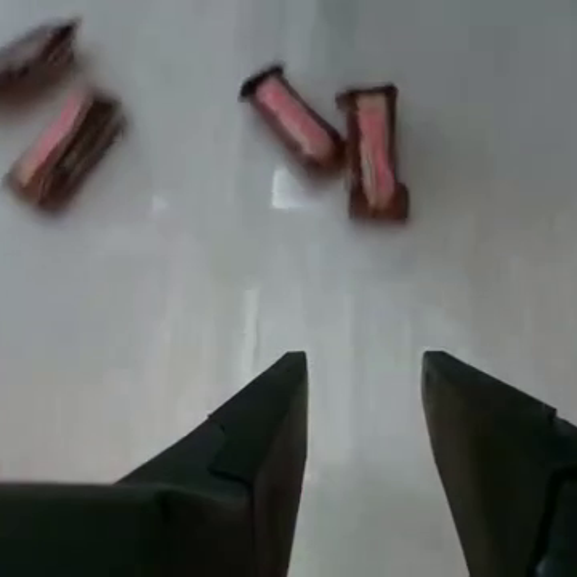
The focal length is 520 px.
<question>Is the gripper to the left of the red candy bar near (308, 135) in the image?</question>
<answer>no</answer>
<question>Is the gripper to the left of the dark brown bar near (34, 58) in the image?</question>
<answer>no</answer>
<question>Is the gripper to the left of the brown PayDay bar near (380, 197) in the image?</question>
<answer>yes</answer>
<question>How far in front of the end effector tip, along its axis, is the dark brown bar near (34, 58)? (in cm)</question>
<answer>29.3</answer>
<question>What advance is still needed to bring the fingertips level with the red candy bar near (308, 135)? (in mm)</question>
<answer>254</answer>
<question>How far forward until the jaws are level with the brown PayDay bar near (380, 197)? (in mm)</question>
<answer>223</answer>
